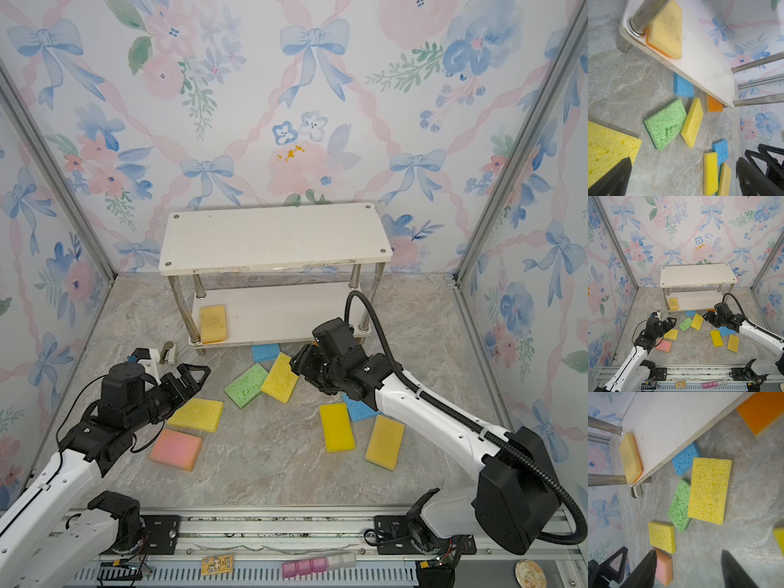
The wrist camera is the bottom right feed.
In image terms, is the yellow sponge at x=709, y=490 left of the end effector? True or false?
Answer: false
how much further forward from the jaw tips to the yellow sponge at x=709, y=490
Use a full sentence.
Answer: The forward distance from the fingertips along the tool axis to the yellow sponge at x=709, y=490 is 143 millimetres.
